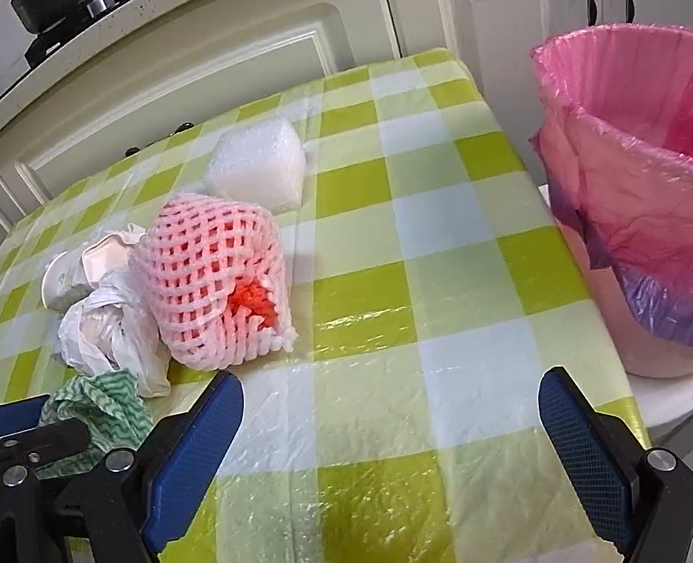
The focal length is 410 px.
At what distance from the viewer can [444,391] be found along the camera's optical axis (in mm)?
184

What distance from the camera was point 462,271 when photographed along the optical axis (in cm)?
22.4

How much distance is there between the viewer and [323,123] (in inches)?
15.23

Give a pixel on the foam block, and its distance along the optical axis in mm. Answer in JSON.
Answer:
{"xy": [259, 163], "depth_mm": 276}

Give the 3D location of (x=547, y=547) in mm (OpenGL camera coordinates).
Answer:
(76, -107, -125)

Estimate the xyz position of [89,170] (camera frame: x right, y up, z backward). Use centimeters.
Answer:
(-43.3, 17.7, -57.5)

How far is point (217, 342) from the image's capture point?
198mm

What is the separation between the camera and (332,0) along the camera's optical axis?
0.41m

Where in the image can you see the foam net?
[216,281]

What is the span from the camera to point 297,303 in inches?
9.68

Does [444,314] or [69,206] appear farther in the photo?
[69,206]

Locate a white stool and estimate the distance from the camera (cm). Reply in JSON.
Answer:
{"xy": [691, 388], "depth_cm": 24.5}

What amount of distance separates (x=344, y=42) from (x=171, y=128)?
10.80 inches

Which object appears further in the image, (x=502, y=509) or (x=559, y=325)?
(x=559, y=325)

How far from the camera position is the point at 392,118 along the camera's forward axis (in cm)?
35.6

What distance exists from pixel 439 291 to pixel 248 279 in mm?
101

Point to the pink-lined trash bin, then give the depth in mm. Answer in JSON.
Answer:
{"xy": [691, 187], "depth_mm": 129}

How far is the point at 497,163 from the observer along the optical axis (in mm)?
274

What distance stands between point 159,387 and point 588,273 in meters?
0.26

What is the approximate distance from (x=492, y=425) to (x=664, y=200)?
0.13 meters

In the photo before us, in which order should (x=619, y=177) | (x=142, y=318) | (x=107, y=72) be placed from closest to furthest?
(x=619, y=177) < (x=142, y=318) < (x=107, y=72)
